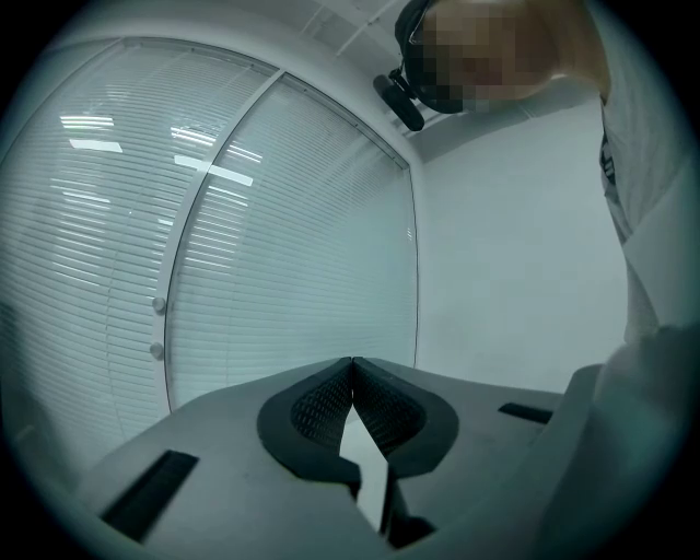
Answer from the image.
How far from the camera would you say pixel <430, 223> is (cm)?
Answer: approximately 111.9 cm
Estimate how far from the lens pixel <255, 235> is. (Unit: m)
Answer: approximately 0.453 m
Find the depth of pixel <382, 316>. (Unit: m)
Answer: approximately 0.770 m
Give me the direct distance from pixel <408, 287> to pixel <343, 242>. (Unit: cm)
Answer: approximately 49.9 cm
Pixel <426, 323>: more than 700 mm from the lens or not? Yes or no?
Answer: yes
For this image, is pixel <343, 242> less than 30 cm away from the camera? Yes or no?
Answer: no
